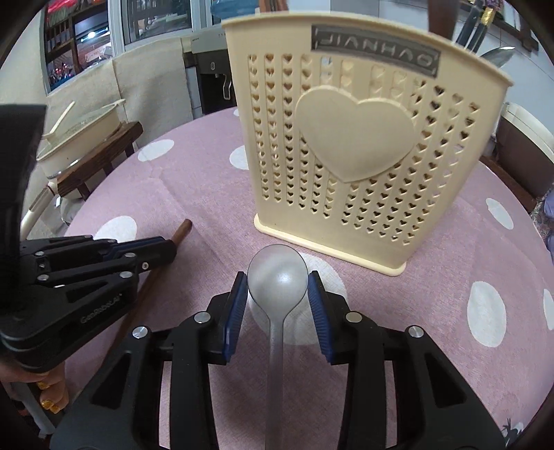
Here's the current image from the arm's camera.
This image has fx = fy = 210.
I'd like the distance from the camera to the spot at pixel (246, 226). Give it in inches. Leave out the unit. 7.2
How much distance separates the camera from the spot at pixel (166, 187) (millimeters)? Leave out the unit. 227
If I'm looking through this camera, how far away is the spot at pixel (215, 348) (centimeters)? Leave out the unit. 6.3
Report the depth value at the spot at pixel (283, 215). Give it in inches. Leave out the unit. 6.2
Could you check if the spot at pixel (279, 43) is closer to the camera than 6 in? yes
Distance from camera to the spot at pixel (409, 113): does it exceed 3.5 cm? yes
